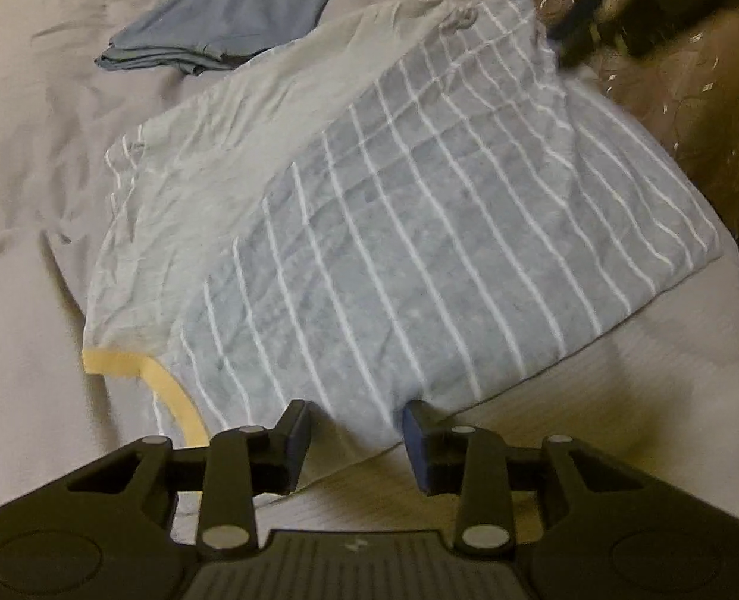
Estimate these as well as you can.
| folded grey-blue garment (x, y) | 245,2 |
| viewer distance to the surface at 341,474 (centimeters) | 16.2 |
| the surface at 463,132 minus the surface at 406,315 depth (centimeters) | 3.7 |
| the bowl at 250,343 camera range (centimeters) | can't see any bowl |
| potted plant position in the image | not in the image |
